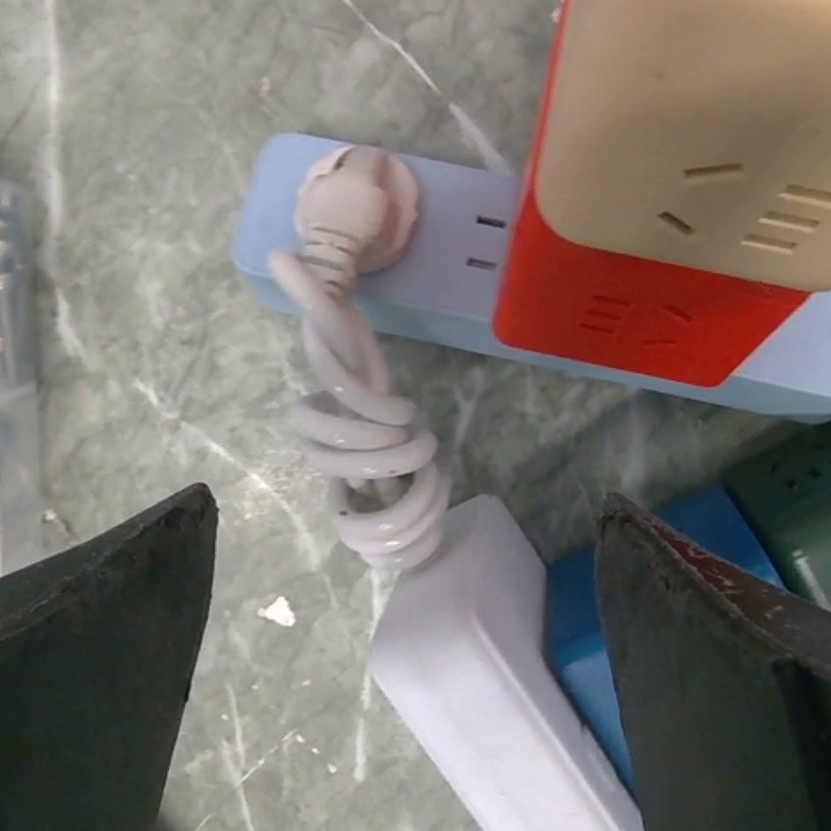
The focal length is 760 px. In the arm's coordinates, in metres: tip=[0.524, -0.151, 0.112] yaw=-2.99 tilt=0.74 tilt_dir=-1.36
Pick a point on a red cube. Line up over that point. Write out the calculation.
Red cube: pixel (625, 312)
Where the gripper would land: (418, 467)
Error right in the picture ≈ 0.044 m
Error up in the picture ≈ 0.037 m
Picture right, in the arm's axes = (cos(yaw), sin(yaw)) = (cos(-2.99), sin(-2.99)) = (-0.989, -0.151)
Picture up, in the arm's axes = (-sin(yaw), cos(yaw)) = (0.151, -0.989)
Move = error right * picture right + error up * picture up = 0.044 * (-0.989, -0.151) + 0.037 * (0.151, -0.989) = (-0.038, -0.043) m
New position = tip + move = (0.524, -0.151) + (-0.038, -0.043) = (0.486, -0.194) m
Length of the move = sqrt((-0.038)^2 + (-0.043)^2) = 0.057 m
Already lined up (within 0.02 m)? 0.057 >= 0.02, so no
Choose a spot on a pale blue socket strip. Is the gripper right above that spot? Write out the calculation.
Pale blue socket strip: pixel (449, 303)
Where the gripper would land: (418, 467)
Error right in the picture ≈ 0.007 m
Error up in the picture ≈ 0.038 m
Picture right, in the arm's axes = (cos(yaw), sin(yaw)) = (cos(-2.99), sin(-2.99)) = (-0.989, -0.151)
Picture up, in the arm's axes = (-sin(yaw), cos(yaw)) = (0.151, -0.989)
Move = error right * picture right + error up * picture up = 0.007 * (-0.989, -0.151) + 0.038 * (0.151, -0.989) = (-0.001, -0.039) m
New position = tip + move = (0.524, -0.151) + (-0.001, -0.039) = (0.523, -0.190) m
Length of the move = sqrt((-0.001)^2 + (-0.039)^2) = 0.039 m
Lined up (within 0.02 m)? 0.039 >= 0.02, so no
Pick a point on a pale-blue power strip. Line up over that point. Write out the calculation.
Pale-blue power strip: pixel (460, 250)
Where the gripper would land: (418, 467)
Error right in the picture ≈ 0.009 m
Error up in the picture ≈ 0.051 m
Picture right, in the arm's axes = (cos(yaw), sin(yaw)) = (cos(-2.99), sin(-2.99)) = (-0.989, -0.151)
Picture up, in the arm's axes = (-sin(yaw), cos(yaw)) = (0.151, -0.989)
Move = error right * picture right + error up * picture up = 0.009 * (-0.989, -0.151) + 0.051 * (0.151, -0.989) = (-0.001, -0.052) m
New position = tip + move = (0.524, -0.151) + (-0.001, -0.052) = (0.523, -0.203) m
Length of the move = sqrt((-0.001)^2 + (-0.052)^2) = 0.052 m
Already lined up (within 0.02 m)? 0.052 >= 0.02, so no
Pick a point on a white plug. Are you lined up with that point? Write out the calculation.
White plug: pixel (356, 194)
Where the gripper would land: (418, 467)
Error right in the picture ≈ -0.015 m
Error up in the picture ≈ 0.063 m
Picture right, in the arm's axes = (cos(yaw), sin(yaw)) = (cos(-2.99), sin(-2.99)) = (-0.989, -0.151)
Picture up, in the arm's axes = (-sin(yaw), cos(yaw)) = (0.151, -0.989)
Move = error right * picture right + error up * picture up = -0.015 * (-0.989, -0.151) + 0.063 * (0.151, -0.989) = (0.024, -0.060) m
New position = tip + move = (0.524, -0.151) + (0.024, -0.060) = (0.548, -0.211) m
Length of the move = sqrt(0.024^2 + (-0.060)^2) = 0.065 m
Lined up (within 0.02 m)? 0.065 >= 0.02, so no
